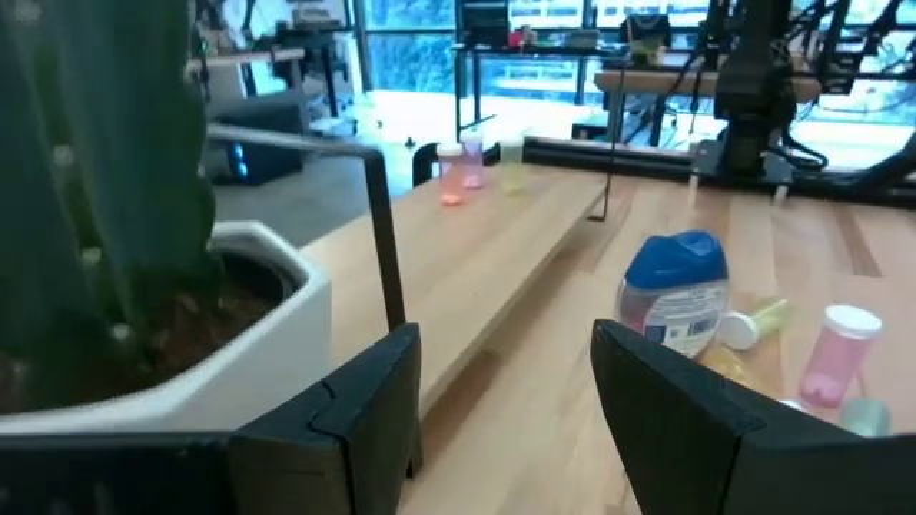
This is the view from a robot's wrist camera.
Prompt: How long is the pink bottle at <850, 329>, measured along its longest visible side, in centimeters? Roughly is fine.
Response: Roughly 7 centimeters at its longest.

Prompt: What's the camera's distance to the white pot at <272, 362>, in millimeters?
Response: Somewhere near 148 millimeters.

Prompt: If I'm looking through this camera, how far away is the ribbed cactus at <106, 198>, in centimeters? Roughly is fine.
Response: Maybe 12 centimeters.

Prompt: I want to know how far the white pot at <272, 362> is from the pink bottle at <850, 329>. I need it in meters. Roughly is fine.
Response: About 0.31 meters.

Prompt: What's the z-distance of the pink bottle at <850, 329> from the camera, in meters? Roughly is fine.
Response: That's 0.27 meters.

